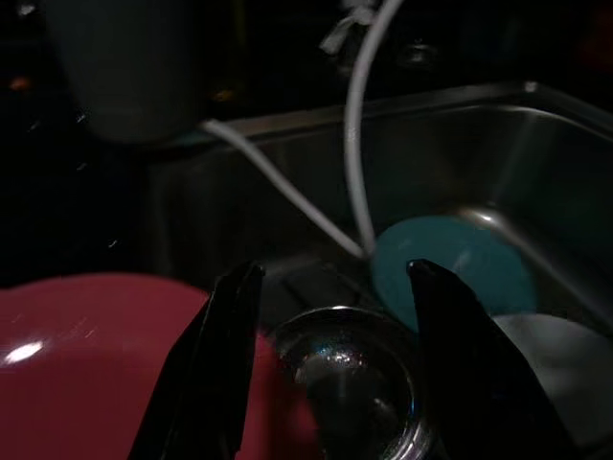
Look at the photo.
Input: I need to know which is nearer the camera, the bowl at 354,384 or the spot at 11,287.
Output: The spot at 11,287 is nearer.
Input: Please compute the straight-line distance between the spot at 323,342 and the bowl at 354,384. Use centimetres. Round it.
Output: 5 centimetres or so.
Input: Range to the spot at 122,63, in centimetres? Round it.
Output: Approximately 29 centimetres.
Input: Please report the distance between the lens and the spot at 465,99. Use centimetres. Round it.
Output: 47 centimetres.
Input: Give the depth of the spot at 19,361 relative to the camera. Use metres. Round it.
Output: 0.18 metres or so.
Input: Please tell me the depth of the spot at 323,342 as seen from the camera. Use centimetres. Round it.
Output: About 40 centimetres.
